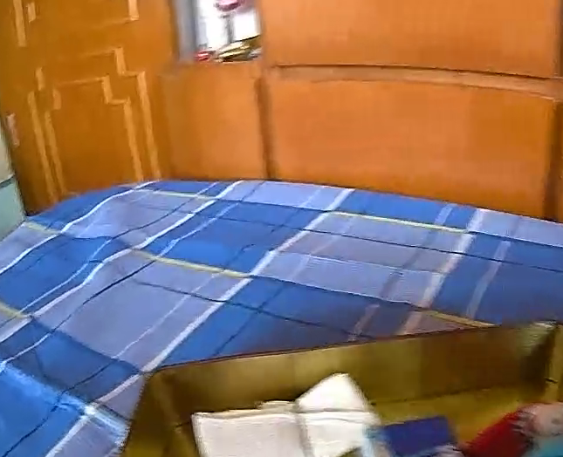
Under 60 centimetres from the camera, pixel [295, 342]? Yes.
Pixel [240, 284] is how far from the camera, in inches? 19.7 inches or so.
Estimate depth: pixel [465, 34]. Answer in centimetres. Somewhere near 54.3 centimetres.
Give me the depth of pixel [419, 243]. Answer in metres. Around 0.528 metres.
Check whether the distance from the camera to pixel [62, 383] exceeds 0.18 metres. Yes.
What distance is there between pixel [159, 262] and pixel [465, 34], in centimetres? Just about 41.2 centimetres.
